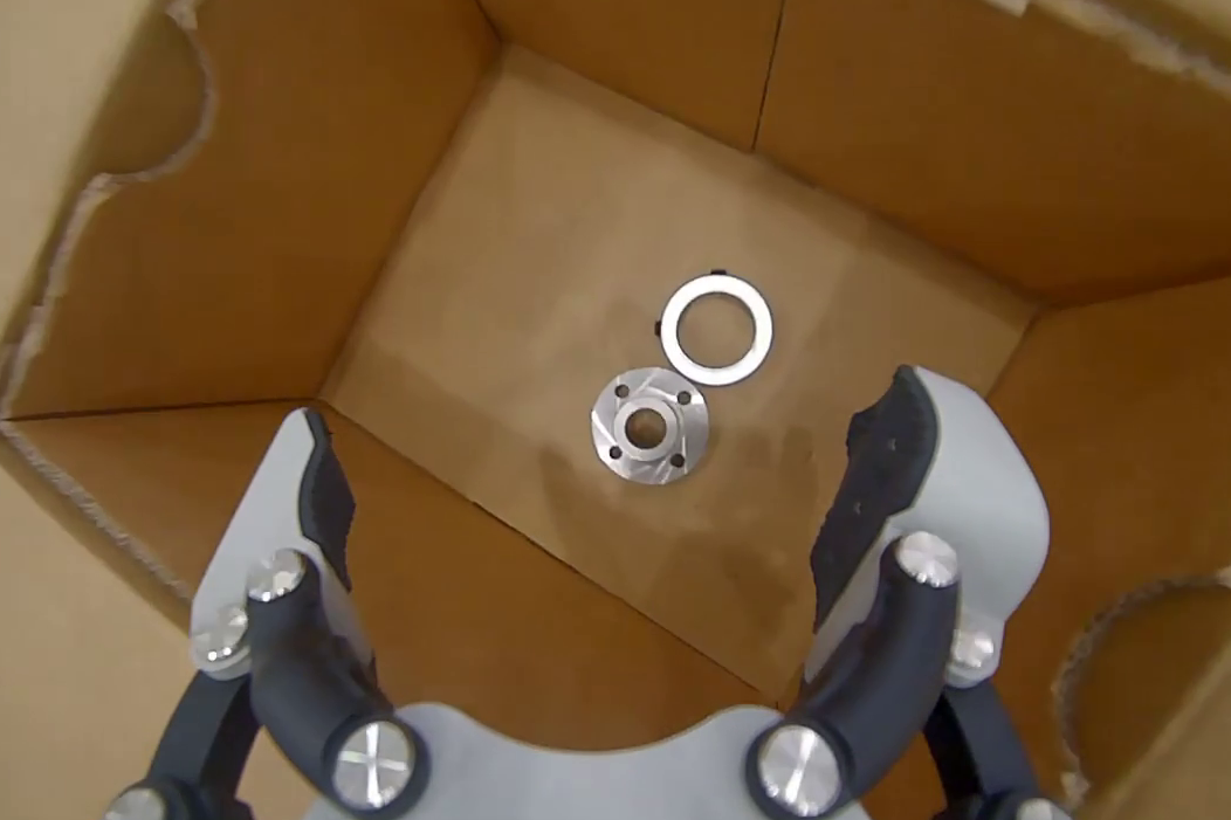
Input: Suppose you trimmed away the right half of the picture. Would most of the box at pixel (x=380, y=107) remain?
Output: yes
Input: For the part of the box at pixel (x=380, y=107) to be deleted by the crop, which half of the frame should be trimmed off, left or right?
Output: left
